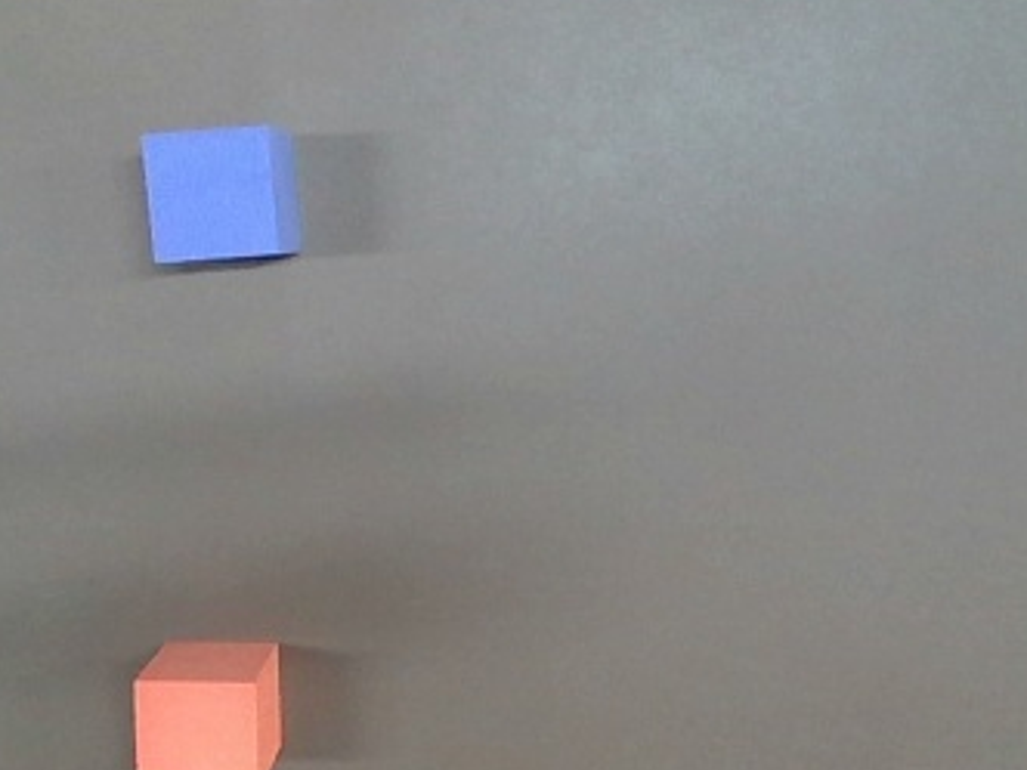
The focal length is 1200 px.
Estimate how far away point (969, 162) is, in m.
0.594
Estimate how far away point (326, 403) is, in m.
0.629
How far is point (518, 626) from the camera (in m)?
0.644
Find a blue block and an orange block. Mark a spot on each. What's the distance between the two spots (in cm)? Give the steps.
Blue block: pixel (218, 183), depth: about 55.1 cm
Orange block: pixel (202, 694), depth: about 59.4 cm
Gap across the image: about 24.6 cm
Depth gap = 59.4 - 55.1 = 4.3 cm
Straight-line distance = sqrt(gap across the image^2 + depth gap^2) = sqrt(24.6^2 + 4.3^2) = 25.0 cm
